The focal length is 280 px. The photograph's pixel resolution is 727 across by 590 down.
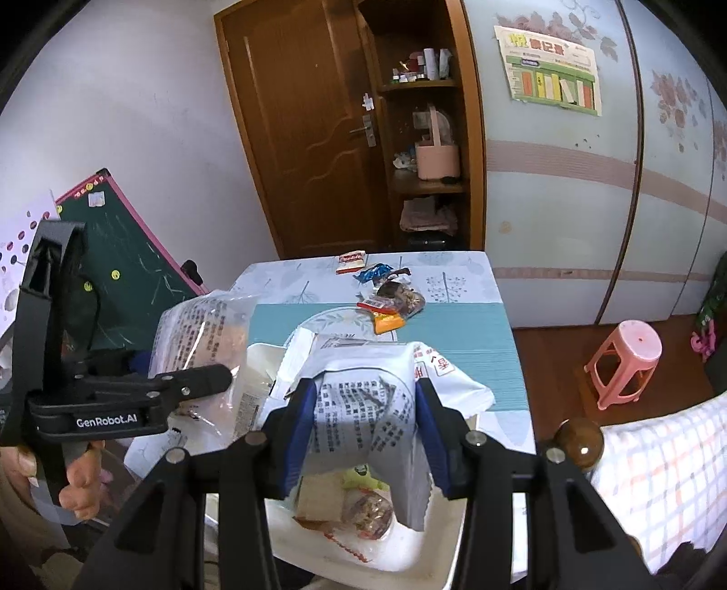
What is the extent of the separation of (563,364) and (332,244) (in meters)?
1.570

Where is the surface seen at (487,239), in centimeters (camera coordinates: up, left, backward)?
(28.6, -48.4, -99.0)

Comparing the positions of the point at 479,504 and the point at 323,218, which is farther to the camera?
the point at 323,218

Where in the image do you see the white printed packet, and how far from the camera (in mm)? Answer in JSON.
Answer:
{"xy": [368, 400], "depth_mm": 111}

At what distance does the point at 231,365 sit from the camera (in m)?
0.171

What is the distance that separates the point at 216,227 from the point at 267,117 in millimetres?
744

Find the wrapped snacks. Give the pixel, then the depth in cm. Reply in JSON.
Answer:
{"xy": [363, 508], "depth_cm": 23.8}

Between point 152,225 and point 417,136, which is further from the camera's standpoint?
point 417,136

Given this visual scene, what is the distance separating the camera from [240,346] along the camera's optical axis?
7.10 inches

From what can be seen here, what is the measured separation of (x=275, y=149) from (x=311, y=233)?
0.631 meters

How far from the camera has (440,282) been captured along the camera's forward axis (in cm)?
56.3

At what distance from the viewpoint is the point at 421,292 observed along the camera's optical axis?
54.6 centimetres

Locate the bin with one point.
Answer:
[435, 551]

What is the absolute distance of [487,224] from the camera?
949mm

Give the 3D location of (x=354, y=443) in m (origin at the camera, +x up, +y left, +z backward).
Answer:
(-0.055, 0.004, -0.107)

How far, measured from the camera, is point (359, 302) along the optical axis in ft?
1.817

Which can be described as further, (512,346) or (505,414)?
(512,346)

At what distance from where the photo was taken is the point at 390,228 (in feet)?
5.571

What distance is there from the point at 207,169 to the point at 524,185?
1.500 meters

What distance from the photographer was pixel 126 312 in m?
0.594
